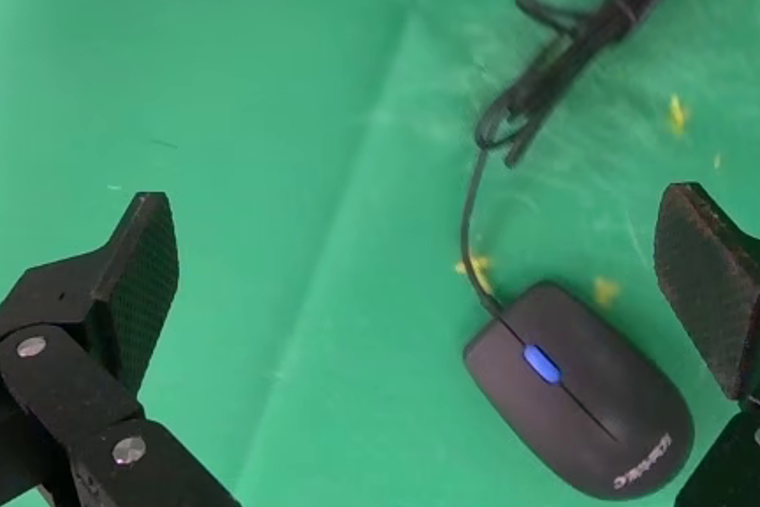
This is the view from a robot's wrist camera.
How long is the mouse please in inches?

About 3.7 inches

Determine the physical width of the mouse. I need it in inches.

About 2.3 inches

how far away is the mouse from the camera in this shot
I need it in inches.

About 12.0 inches

